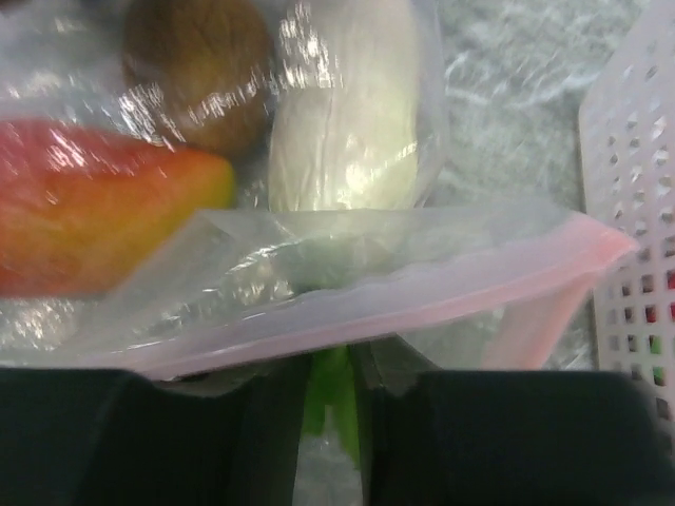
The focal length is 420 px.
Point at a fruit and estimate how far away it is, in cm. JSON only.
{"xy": [92, 199], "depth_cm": 12.7}
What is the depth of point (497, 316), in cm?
18.5
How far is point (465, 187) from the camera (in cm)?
19.4
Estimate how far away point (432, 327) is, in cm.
17.9
